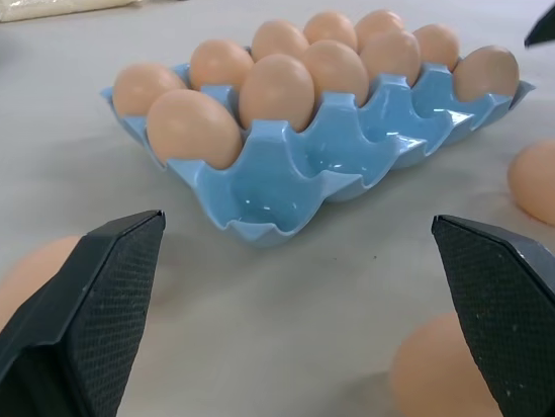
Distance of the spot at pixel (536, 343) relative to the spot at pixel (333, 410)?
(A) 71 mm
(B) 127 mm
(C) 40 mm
(A) 71 mm

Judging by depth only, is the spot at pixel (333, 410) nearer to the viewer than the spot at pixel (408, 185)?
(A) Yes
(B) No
(A) Yes

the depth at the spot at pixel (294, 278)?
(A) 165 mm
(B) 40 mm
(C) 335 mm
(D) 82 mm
(A) 165 mm

